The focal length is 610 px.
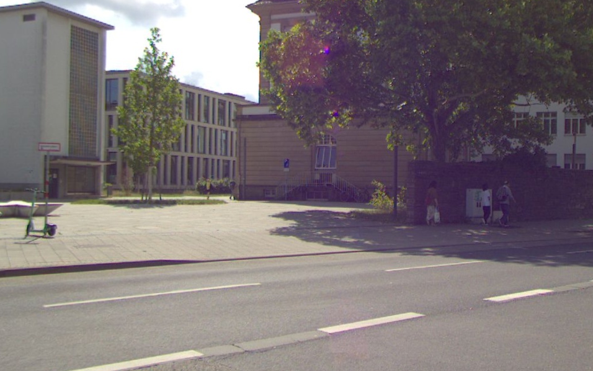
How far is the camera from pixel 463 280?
9427mm

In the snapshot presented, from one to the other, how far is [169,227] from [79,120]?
106 feet

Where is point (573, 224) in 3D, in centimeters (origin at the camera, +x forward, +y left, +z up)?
(2256, -1058, -143)

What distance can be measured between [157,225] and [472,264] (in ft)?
34.0

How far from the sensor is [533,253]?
13.4 m

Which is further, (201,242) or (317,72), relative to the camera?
(317,72)

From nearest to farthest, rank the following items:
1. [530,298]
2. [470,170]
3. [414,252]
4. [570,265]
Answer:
[530,298] → [570,265] → [414,252] → [470,170]

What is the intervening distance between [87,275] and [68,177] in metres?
41.7

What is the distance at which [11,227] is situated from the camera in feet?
57.0

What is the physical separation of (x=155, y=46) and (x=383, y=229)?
21.0 metres

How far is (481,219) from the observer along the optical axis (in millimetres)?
23299

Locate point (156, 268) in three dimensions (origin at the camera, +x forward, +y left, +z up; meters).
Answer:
(11.49, 2.54, -1.47)

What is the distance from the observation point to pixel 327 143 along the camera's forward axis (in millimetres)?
44016

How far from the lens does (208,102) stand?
80621 millimetres

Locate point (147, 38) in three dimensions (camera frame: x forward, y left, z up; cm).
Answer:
(3482, 826, 793)

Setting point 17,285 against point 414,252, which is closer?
point 17,285

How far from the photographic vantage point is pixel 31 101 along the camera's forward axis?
43554mm

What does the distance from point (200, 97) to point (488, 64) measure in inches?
2448

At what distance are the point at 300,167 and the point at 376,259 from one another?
31705 mm

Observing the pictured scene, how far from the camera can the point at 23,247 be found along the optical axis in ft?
44.5

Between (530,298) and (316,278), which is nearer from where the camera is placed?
(530,298)

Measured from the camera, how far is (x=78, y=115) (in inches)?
1854

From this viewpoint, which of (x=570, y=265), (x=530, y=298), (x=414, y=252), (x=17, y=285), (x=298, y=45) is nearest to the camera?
(x=530, y=298)
